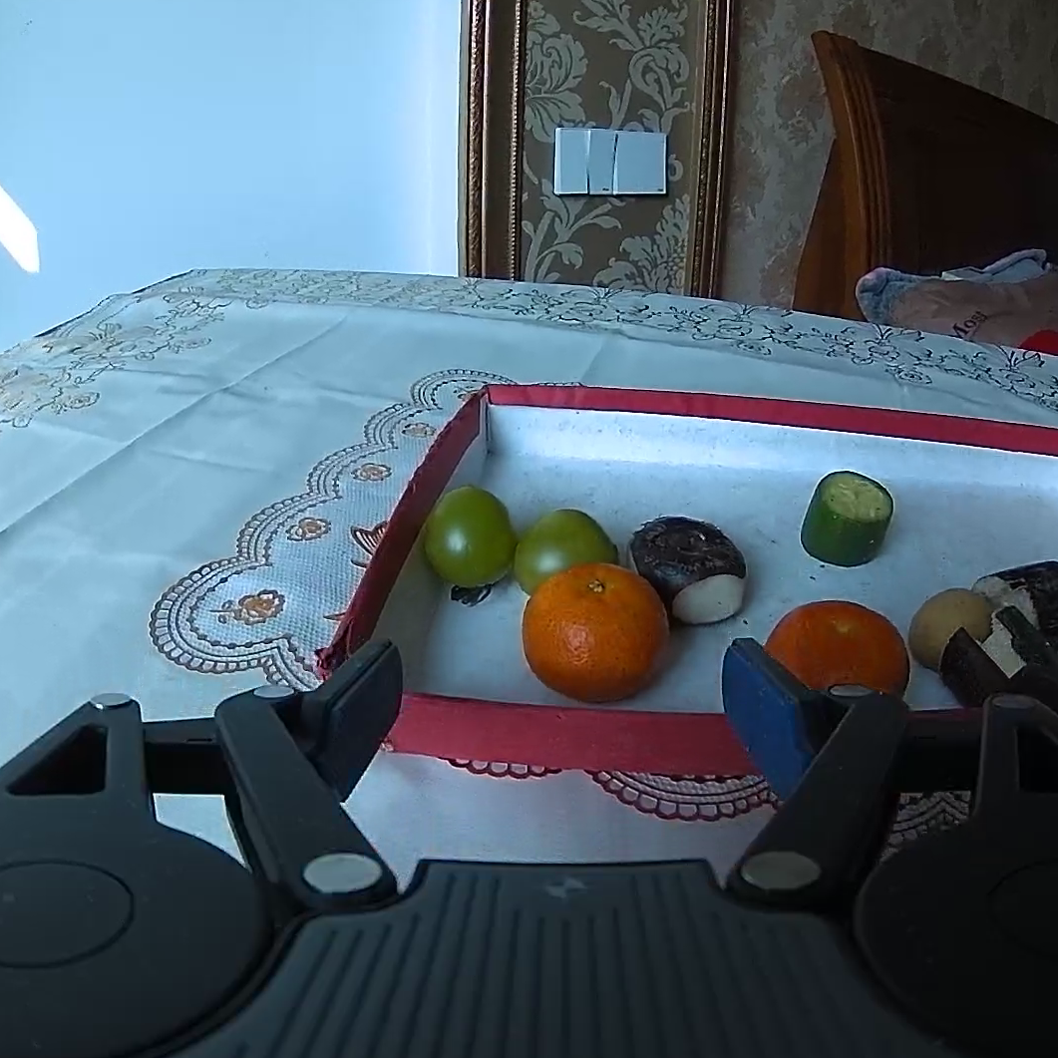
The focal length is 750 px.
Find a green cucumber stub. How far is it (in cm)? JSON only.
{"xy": [851, 510], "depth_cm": 26.8}
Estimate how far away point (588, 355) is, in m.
0.488
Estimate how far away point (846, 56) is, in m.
1.064
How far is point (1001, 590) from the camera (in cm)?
21.4
